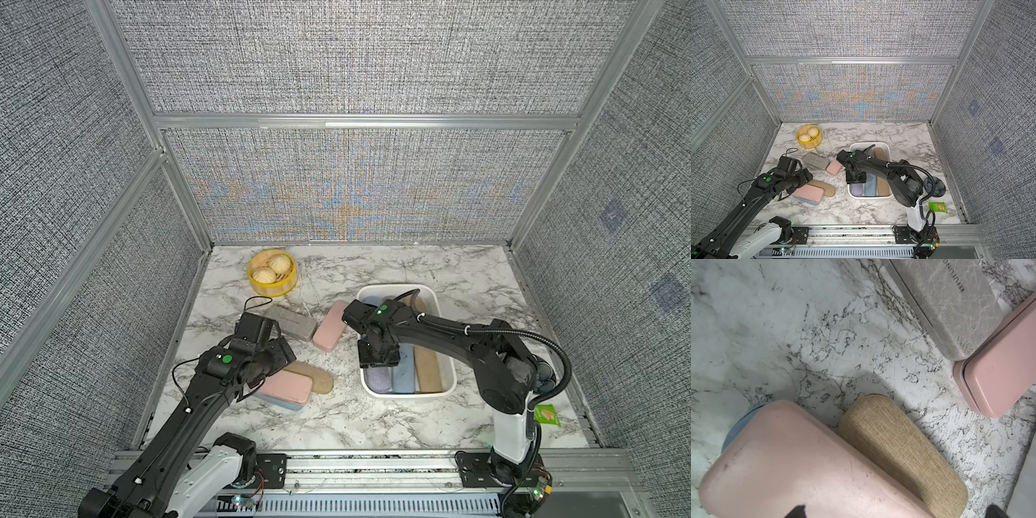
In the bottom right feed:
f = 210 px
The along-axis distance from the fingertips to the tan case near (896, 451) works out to 3.2 inches.
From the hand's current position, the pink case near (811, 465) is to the left.
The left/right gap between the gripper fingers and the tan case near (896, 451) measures 0.2 inches right.
